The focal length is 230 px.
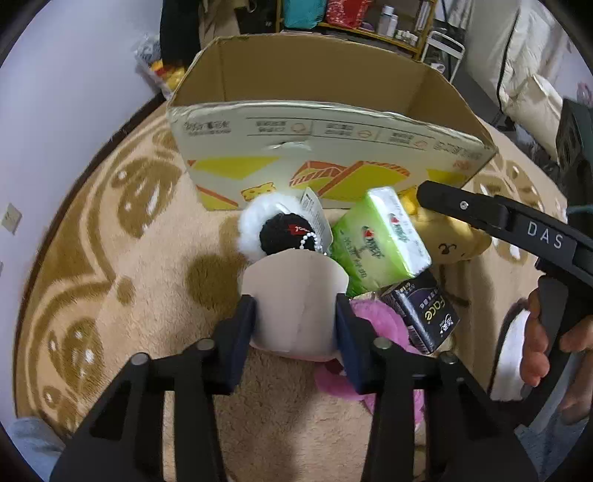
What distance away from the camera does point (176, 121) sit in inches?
3.93

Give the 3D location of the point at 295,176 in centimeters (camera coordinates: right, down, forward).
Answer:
(0.1, -4.7, 15.9)

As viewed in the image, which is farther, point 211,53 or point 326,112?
point 211,53

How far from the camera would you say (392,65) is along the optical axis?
7.14 inches

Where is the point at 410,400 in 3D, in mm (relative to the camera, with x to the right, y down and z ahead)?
(34, 45, 47)

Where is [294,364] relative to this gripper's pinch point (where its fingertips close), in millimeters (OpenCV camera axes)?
(1, 51, 14)

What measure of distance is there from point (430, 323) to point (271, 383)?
0.415ft

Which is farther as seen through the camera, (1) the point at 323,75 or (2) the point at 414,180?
(1) the point at 323,75

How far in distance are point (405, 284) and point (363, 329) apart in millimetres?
90

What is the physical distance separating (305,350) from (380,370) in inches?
1.51

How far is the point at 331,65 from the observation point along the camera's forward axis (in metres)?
0.19

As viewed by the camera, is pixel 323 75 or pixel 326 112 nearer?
pixel 326 112

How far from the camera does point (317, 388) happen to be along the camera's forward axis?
138mm

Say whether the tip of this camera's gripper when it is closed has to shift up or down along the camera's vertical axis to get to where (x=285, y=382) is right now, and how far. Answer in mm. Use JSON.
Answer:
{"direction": "down", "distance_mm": 63}

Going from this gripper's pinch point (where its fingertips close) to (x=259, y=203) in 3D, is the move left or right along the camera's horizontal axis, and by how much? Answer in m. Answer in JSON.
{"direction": "left", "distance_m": 0.023}

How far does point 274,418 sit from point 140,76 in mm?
1335

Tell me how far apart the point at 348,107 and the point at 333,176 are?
0.06 meters

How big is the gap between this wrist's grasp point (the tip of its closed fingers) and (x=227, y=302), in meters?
0.06

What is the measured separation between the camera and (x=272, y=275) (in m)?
0.11

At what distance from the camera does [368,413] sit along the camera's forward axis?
0.13 metres

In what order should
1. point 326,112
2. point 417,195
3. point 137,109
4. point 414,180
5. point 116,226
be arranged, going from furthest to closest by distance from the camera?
point 137,109 → point 116,226 → point 414,180 → point 417,195 → point 326,112

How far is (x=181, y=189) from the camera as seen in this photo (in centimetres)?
20.1

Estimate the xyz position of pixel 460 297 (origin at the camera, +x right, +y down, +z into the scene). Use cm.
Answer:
(16.5, 5.5, 17.7)

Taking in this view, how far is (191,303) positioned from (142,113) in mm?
1228

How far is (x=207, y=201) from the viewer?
7.06 inches

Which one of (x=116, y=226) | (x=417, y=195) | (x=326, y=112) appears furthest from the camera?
(x=116, y=226)

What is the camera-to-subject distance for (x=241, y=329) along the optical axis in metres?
0.09
